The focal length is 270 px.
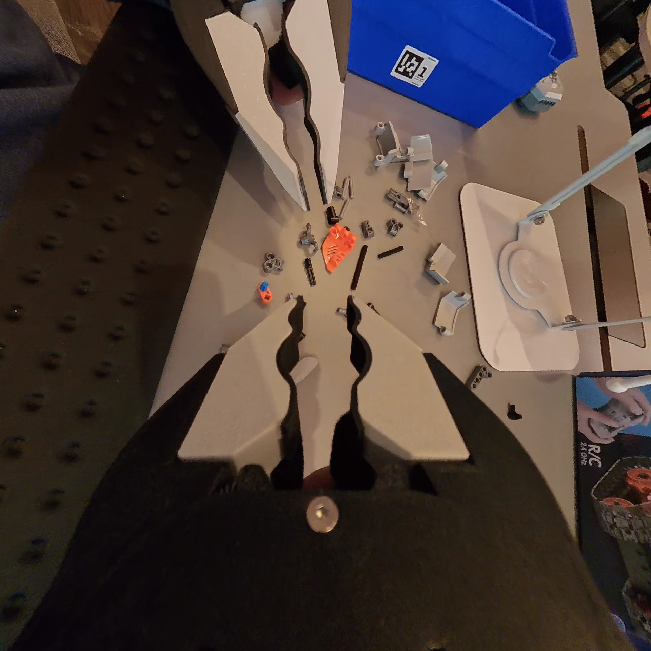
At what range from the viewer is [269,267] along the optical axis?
0.223 metres

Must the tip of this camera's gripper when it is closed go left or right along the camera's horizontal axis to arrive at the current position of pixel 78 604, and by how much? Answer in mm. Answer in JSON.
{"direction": "left", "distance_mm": 39}

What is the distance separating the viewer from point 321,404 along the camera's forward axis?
218mm

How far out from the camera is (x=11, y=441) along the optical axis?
0.444ft

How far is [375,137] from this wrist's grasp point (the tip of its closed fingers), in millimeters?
241

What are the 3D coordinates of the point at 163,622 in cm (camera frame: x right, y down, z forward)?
(-2.3, 4.1, 3.8)

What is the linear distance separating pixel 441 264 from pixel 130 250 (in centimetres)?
27.1

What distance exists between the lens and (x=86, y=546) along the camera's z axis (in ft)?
0.158

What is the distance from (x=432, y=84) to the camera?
0.306m

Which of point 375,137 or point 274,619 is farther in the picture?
point 375,137

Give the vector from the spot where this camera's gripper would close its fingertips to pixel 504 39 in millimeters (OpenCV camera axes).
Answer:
(168, -255, 105)

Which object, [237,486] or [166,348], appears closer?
[237,486]

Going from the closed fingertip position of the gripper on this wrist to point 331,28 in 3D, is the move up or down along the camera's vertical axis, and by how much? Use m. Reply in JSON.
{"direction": "up", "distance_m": 0.147}

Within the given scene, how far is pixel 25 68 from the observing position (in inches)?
6.61

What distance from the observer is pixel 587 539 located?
277 mm

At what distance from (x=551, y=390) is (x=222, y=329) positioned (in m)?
0.364

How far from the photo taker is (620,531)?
0.258 meters

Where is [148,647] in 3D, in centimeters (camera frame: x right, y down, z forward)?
(-2.4, 4.3, 3.6)

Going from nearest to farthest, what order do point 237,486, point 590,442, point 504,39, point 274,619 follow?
point 274,619 < point 237,486 < point 504,39 < point 590,442

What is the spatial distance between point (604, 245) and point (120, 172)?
61.8 cm

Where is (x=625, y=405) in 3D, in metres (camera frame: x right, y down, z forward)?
(0.312, 0.083, 0.284)

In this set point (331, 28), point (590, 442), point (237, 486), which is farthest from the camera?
point (590, 442)

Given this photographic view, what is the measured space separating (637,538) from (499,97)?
0.470 metres

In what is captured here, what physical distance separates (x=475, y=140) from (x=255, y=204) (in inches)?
12.53

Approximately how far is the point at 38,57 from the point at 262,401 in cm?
27.3

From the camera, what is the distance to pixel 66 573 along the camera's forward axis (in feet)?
0.148

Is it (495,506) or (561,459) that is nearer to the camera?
(495,506)
